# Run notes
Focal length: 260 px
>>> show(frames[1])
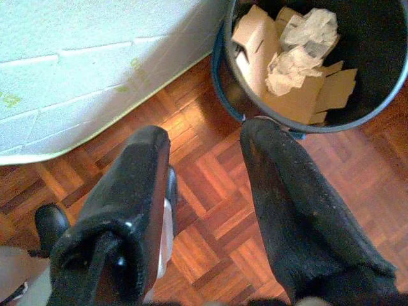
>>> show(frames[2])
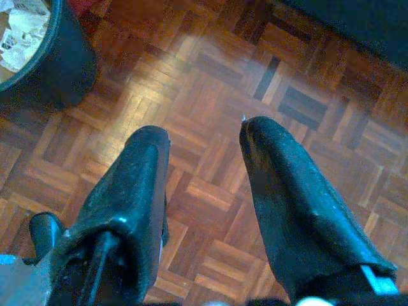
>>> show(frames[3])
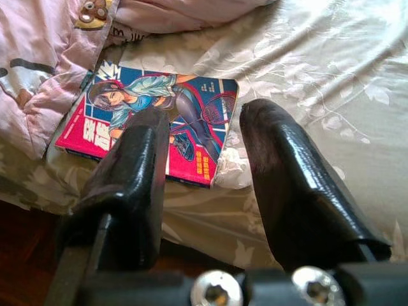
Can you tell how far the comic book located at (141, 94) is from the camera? 34.5 cm
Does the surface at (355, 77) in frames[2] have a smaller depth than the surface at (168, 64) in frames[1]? Nope
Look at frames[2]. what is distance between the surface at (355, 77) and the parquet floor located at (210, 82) 40.2 cm
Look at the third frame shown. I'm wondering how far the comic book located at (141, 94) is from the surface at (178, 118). 6.8 cm
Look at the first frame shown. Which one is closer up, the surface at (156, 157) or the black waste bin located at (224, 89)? The surface at (156, 157)
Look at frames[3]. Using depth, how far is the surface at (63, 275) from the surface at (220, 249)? 29.6 cm
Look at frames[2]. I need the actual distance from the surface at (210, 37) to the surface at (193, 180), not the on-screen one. 37.1 cm
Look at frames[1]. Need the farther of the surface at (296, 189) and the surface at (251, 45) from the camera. The surface at (251, 45)
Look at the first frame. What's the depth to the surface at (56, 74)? 29.0 cm
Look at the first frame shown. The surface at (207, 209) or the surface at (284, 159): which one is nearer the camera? The surface at (284, 159)
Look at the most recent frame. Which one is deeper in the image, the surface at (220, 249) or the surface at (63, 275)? The surface at (220, 249)
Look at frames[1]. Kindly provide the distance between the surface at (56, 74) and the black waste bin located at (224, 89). 26.7 cm
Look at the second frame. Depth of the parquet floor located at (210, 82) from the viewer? 65.5 cm
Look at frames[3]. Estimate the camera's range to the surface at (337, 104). 34.3 cm
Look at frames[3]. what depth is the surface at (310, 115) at 33.4 cm
